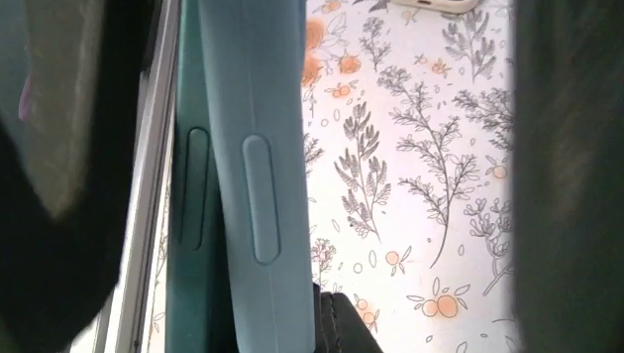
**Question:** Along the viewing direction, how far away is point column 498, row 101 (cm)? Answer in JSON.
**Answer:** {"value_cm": 30.3}

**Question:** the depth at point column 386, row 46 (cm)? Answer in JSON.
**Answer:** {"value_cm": 35.1}

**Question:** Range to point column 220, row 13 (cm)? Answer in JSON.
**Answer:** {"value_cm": 5.0}

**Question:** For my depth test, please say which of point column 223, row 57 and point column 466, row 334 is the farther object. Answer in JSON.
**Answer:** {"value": "point column 466, row 334"}

